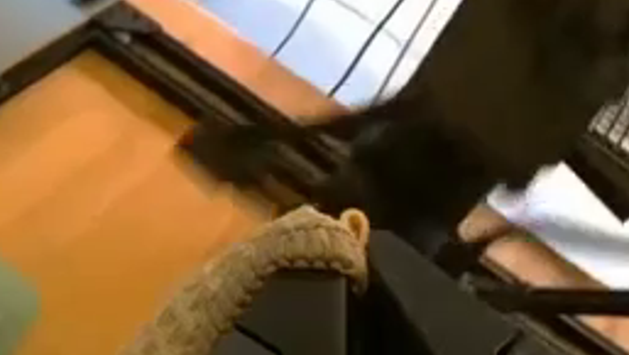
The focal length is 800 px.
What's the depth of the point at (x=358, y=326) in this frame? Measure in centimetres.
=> 8.8 cm
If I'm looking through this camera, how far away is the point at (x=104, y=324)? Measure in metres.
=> 0.645 m
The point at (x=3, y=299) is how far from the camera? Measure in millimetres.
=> 566 mm
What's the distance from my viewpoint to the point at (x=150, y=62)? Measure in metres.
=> 0.864 m
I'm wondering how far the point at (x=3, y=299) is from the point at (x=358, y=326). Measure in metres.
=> 0.535 m
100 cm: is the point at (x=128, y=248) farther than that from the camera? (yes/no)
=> No
